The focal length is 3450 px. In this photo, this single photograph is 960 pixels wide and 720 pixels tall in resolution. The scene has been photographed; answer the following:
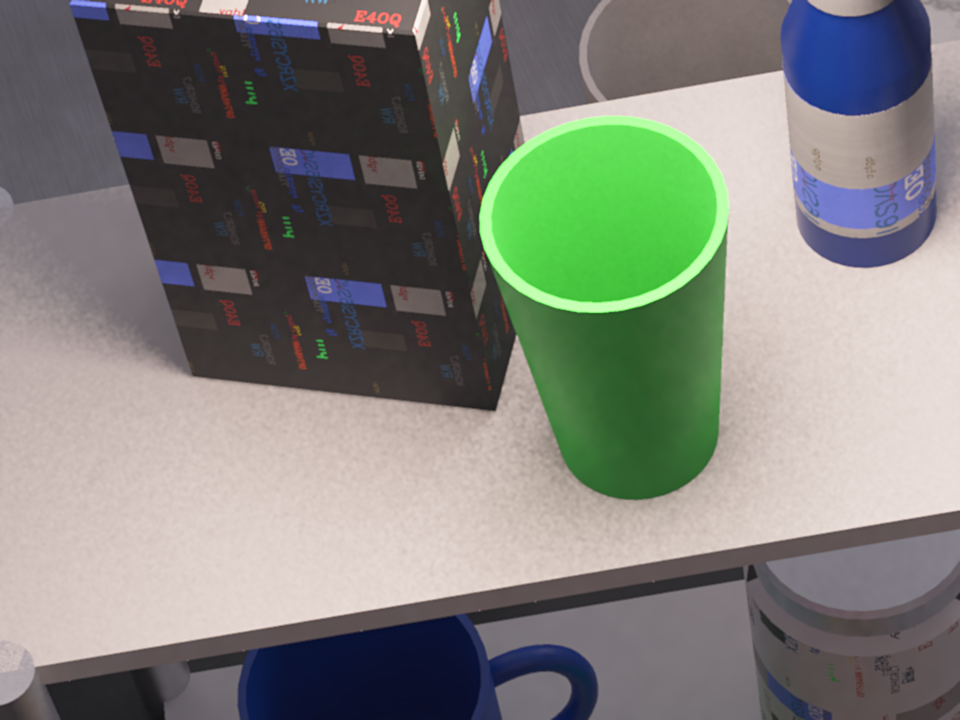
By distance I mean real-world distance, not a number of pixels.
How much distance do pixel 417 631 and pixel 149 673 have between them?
0.388 ft

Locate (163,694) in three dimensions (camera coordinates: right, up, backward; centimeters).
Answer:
(-12.1, -12.7, -131.4)

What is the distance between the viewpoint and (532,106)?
267.2cm

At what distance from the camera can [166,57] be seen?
3.007 ft

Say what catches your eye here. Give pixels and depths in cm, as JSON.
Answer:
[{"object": "cup", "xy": [612, 245], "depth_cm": 98.0}]

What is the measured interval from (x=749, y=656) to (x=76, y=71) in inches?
61.25

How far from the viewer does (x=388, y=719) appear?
129.6cm

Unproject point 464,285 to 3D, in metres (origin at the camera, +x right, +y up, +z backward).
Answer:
(-0.004, 0.021, -0.971)

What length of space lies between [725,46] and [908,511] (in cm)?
46.7

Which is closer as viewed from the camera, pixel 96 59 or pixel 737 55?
pixel 96 59

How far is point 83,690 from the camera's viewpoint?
4.389 feet

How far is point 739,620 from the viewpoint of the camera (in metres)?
1.31

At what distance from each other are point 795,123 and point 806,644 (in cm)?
22.1

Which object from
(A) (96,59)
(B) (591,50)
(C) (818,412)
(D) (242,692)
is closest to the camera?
(A) (96,59)

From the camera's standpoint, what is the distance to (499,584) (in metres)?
0.98

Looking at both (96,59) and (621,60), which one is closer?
(96,59)

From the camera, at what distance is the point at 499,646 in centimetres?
131.4

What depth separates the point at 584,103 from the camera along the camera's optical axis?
2.67 meters
